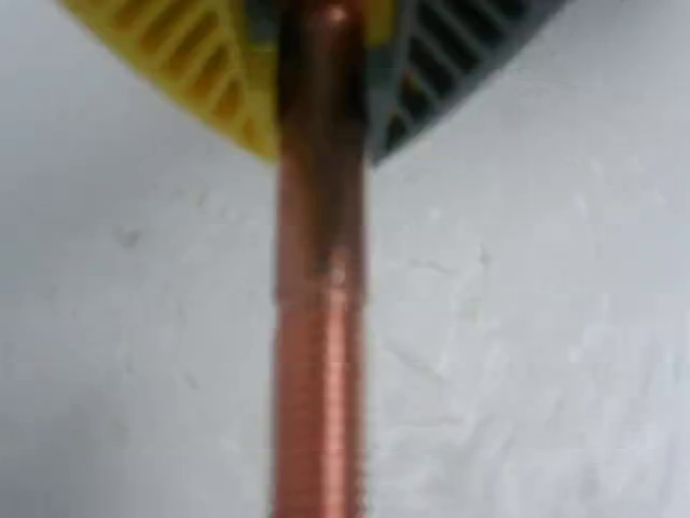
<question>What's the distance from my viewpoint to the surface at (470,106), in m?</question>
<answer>Close to 0.186m.</answer>
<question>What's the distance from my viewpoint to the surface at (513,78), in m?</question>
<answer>Close to 0.182m.</answer>
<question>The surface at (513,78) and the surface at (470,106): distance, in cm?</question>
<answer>Around 1.8cm.</answer>
